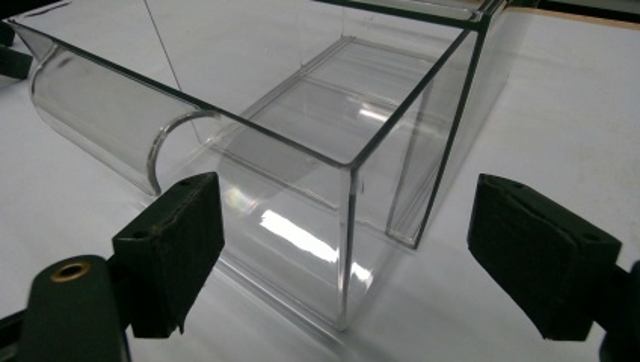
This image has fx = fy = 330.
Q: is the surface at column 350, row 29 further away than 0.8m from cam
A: no
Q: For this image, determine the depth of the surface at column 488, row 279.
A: Roughly 15.3cm from the viewpoint.
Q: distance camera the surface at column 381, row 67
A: Close to 28.5cm.
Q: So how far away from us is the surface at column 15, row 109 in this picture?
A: The camera is 26.6cm from the surface at column 15, row 109.
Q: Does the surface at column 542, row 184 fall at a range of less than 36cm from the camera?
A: yes
